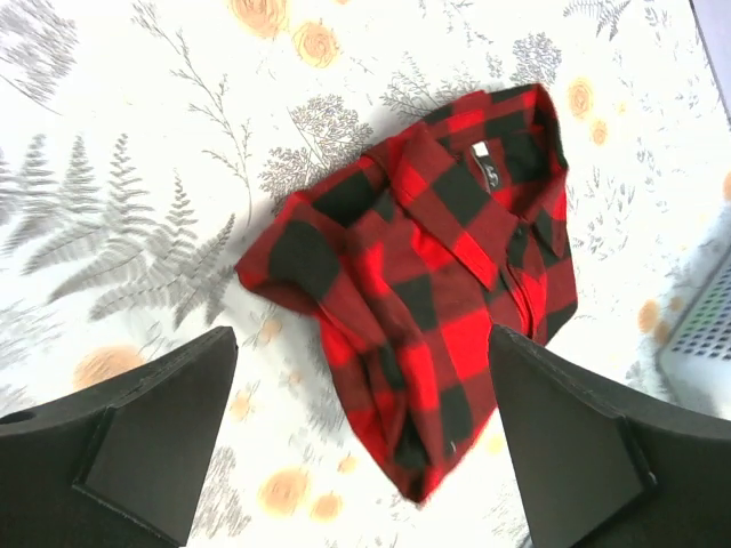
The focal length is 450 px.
estimated 3D distance, the surface at (451, 203) to the surface at (25, 209): 9.1 inches
distance from camera to the surface at (504, 93): 12.4 inches
the surface at (451, 203) range from camera: 10.9 inches
which farther the surface at (25, 209) or the surface at (70, 454): The surface at (25, 209)
Distance (the surface at (464, 216), the surface at (504, 93)): 4.1 inches
which nearer the surface at (223, 206) or the surface at (507, 45): The surface at (223, 206)
the surface at (464, 216) distance from viewpoint: 11.1 inches
